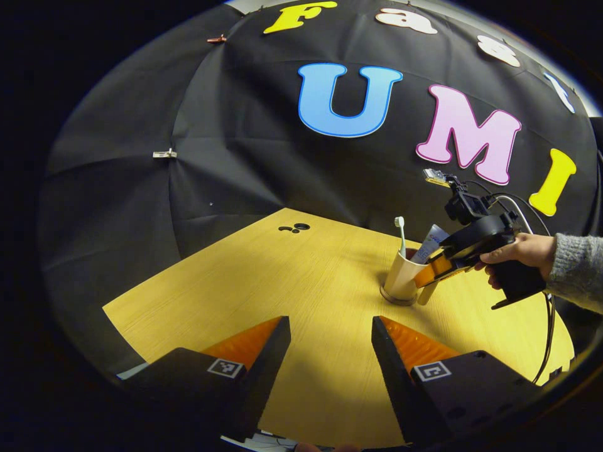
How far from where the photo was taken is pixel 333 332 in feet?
0.903

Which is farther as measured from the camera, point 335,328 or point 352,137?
point 352,137

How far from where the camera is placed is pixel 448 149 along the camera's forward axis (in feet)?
1.492

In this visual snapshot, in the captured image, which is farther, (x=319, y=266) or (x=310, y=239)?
(x=310, y=239)

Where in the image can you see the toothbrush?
[401,224]

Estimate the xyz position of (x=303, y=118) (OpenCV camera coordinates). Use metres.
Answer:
(-0.010, -0.405, 0.582)

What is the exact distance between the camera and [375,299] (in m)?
0.360

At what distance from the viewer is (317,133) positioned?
0.600 meters

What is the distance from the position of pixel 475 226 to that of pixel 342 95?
1.880 feet

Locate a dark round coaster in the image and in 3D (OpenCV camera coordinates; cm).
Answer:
(394,301), at (18.1, 17.5, 34.6)

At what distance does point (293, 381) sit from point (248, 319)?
13.5 cm

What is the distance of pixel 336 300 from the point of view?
1.162 feet

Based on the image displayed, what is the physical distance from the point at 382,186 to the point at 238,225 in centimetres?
58.6

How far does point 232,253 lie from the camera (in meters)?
0.470

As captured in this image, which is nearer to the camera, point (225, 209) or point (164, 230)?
point (164, 230)

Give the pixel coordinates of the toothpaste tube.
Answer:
[433,236]

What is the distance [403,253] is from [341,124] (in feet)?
1.557

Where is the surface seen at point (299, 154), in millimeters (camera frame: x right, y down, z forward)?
(-13, -286, 666)

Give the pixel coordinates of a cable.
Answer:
[549,336]

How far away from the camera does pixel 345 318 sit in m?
0.307

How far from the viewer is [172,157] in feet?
1.887
